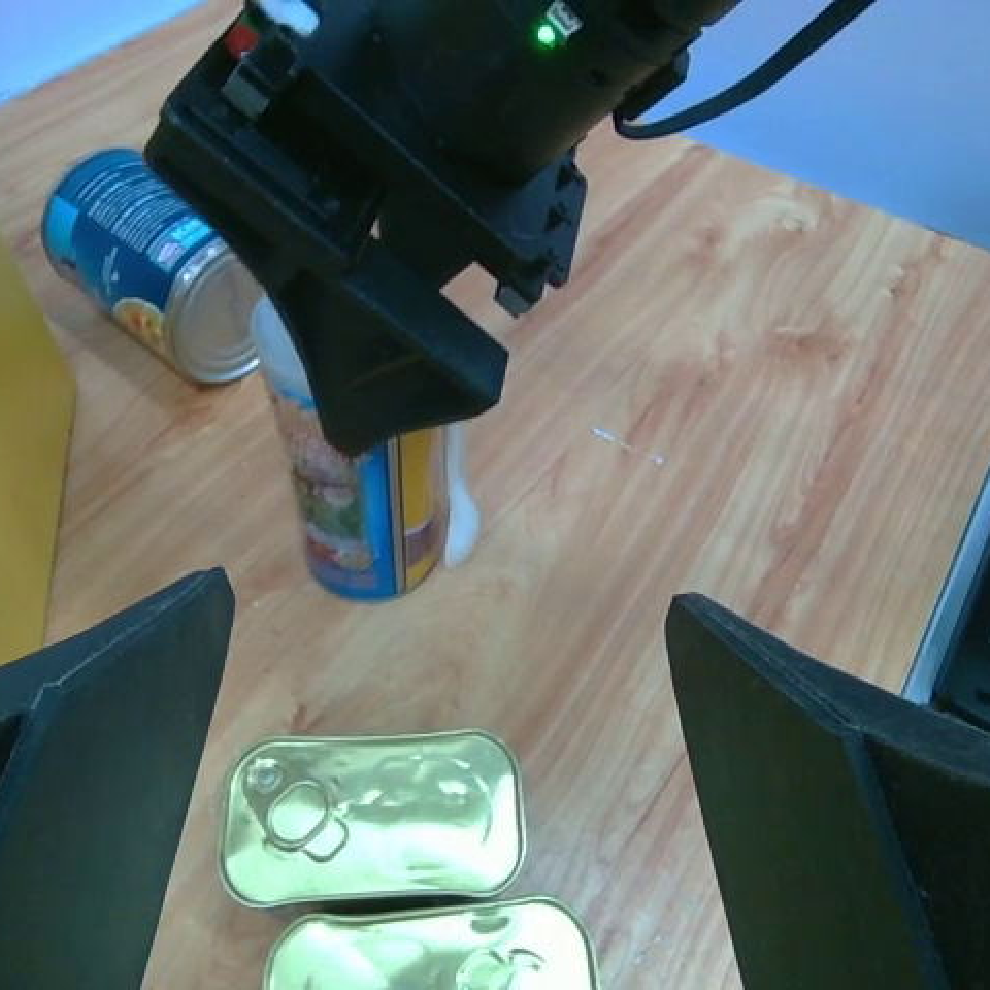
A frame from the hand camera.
Prompt: Toward which side of the frame must the tall can at x=120, y=236 be moved to get to the slim can at x=390, y=819? Say left or right.
Response: right

Prompt: Is the measured width of the slim can at x=390, y=819 above 0.02 m? Return a boolean.
Response: true

Prompt: From what you can see on screen, is the slim can at x=390, y=819 up or down from the tall can at x=120, y=236?
Response: down

Prompt: Along the camera's depth axis, is the tall can at x=120, y=236 closer or farther than the slim can at x=390, y=819?
Response: farther

